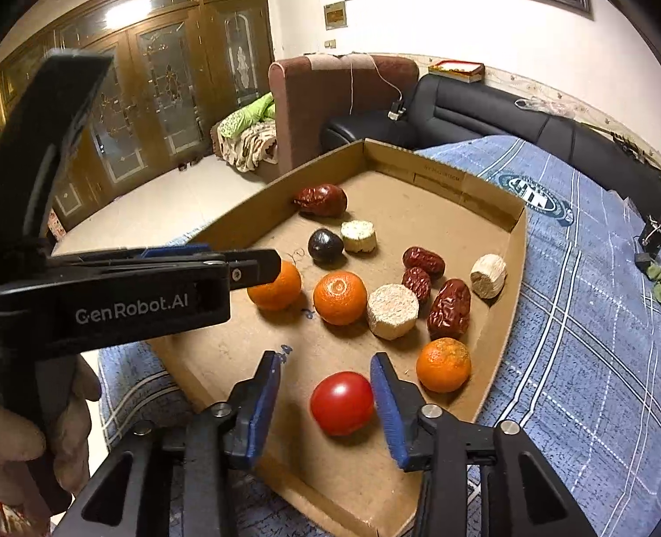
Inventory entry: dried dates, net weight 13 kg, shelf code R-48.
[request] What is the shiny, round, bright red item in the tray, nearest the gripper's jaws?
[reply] It is a tomato.
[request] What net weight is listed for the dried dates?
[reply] The listed net weight is 13 kg.
[request] Checking: how far is the spot at pixel (203, 285) from my camera right now (cm)? Tell me briefly.
[reply] 7.5 centimeters from the camera.
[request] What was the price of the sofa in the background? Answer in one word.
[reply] Unknown
[request] What depth does the camera see the red tomato at pixel (342, 403) at (cm)? Tell me briefly.
[reply] The depth is 10.8 centimeters.
[request] How far from the camera would you say the dark plum at pixel (325, 245) is (cm)? Tell me briefly.
[reply] Maybe 19.6 centimeters.
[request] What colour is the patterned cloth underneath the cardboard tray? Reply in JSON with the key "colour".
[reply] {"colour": "blue"}
